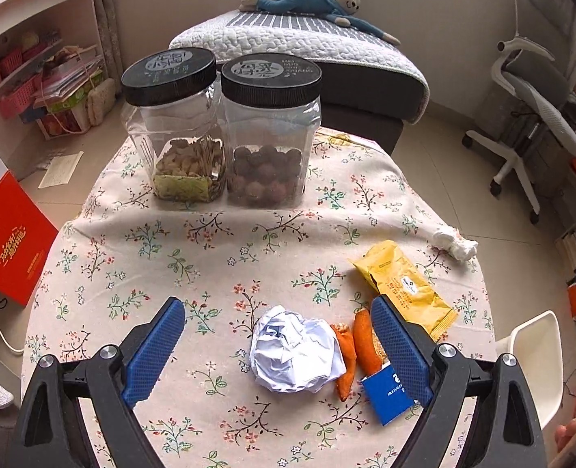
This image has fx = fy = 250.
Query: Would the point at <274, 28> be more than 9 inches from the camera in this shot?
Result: Yes.
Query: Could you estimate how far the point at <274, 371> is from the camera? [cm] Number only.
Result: 14.2
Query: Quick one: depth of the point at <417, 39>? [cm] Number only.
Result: 74.5
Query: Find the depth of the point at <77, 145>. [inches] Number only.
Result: 27.7
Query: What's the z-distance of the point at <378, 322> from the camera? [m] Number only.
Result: 0.108
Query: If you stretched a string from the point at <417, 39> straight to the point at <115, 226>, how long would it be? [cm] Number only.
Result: 126.3
